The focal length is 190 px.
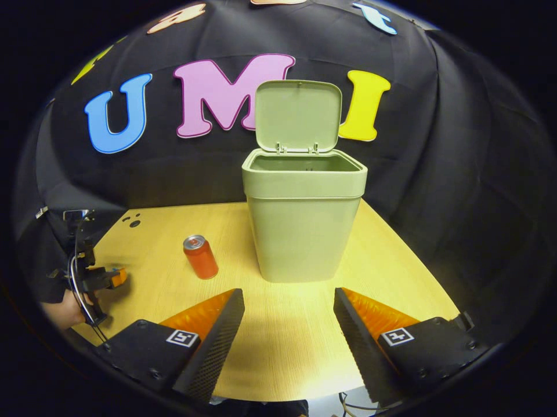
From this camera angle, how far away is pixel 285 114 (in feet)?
1.207

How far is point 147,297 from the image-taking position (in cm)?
32.8

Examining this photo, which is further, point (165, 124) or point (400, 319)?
point (165, 124)

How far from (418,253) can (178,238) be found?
3.377 feet

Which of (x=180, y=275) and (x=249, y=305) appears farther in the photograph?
(x=180, y=275)

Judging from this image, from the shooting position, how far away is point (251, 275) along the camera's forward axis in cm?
42.2

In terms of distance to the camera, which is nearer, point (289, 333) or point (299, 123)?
point (289, 333)

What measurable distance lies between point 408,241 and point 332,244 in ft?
2.233

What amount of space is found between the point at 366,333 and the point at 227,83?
610 millimetres

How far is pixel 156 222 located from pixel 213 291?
0.443 m

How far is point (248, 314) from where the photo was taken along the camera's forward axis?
32.3 centimetres

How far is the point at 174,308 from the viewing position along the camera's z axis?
315 millimetres

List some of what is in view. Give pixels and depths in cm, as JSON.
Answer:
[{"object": "pop can", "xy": [200, 257], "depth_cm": 36.9}, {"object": "green bin", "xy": [303, 223], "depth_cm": 30.4}]

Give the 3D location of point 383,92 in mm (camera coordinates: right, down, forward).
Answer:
(340, -443, 431)

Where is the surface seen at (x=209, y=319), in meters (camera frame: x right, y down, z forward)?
(-0.044, 0.078, 0.091)

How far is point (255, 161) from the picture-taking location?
1.257 ft

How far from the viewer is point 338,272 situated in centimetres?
41.7

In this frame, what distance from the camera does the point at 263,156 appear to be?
0.403 m
